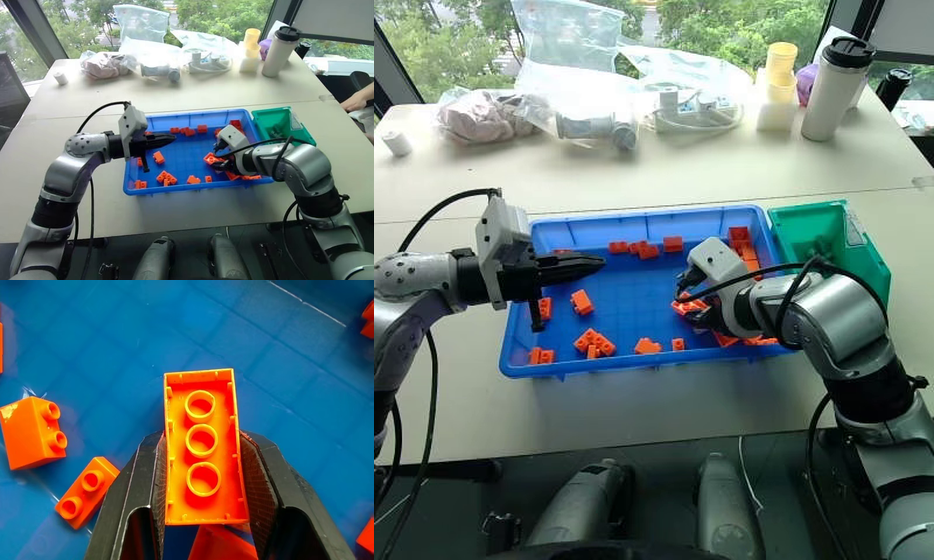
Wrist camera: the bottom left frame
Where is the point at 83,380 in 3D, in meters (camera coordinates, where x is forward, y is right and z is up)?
(0.124, -0.054, 0.021)

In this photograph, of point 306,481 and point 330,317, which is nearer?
point 306,481

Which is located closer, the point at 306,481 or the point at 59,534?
the point at 306,481

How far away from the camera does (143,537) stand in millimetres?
62

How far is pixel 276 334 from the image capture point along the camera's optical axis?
11.6cm

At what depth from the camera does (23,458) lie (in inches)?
4.10

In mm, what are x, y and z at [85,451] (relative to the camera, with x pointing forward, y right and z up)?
(117, -50, -16)

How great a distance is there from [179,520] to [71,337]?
0.112 metres

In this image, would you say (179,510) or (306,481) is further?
(179,510)

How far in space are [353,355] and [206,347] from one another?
0.233 feet

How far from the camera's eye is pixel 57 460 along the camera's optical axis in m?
0.117

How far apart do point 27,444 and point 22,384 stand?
0.042 metres

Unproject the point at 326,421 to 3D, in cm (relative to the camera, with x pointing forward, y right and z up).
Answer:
(10.6, 6.6, -0.1)

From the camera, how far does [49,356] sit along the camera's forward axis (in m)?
0.127

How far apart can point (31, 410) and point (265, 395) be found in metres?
0.111

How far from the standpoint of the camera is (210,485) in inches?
3.56

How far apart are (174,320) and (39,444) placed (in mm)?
90

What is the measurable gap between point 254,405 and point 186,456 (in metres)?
0.043

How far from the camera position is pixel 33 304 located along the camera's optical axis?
134 mm

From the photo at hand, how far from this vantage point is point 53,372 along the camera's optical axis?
0.412 ft

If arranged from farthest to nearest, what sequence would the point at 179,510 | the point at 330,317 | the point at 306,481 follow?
the point at 330,317
the point at 179,510
the point at 306,481

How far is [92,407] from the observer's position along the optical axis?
12.1cm

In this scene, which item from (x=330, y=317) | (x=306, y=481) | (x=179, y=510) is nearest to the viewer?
(x=306, y=481)
